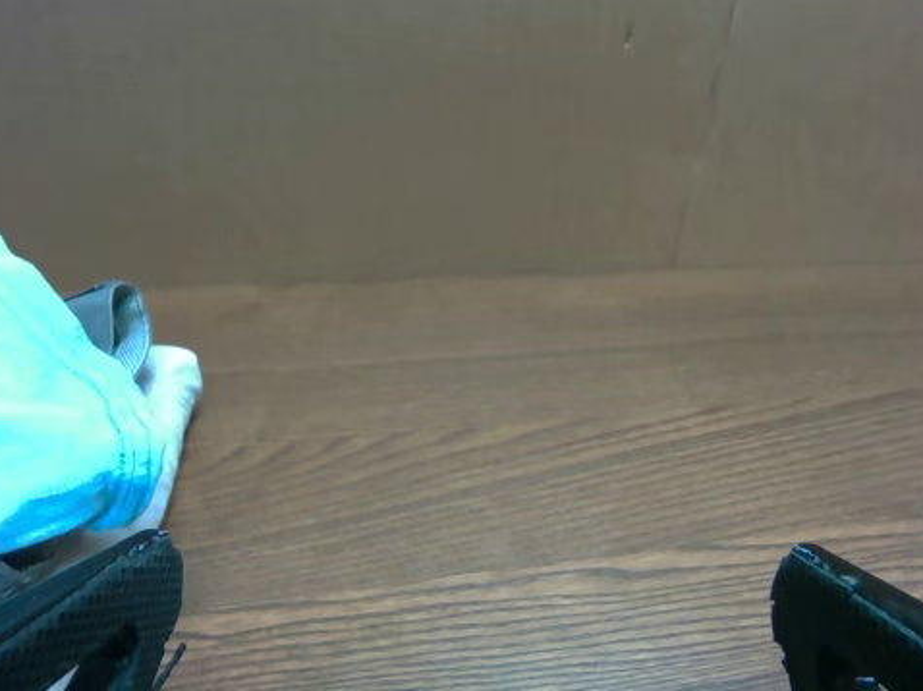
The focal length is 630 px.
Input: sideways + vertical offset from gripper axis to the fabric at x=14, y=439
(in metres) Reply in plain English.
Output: The sideways and vertical offset from the gripper's axis to the fabric at x=14, y=439 is 0.15 meters to the left and 0.05 meters down.
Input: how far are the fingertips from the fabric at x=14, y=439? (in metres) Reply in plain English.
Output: The fabric at x=14, y=439 is located 0.19 meters from the end effector's fingertips.
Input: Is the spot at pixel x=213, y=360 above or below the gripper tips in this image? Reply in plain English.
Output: The spot at pixel x=213, y=360 appears above the gripper tips in the image.
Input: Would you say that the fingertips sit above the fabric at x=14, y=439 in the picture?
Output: No.
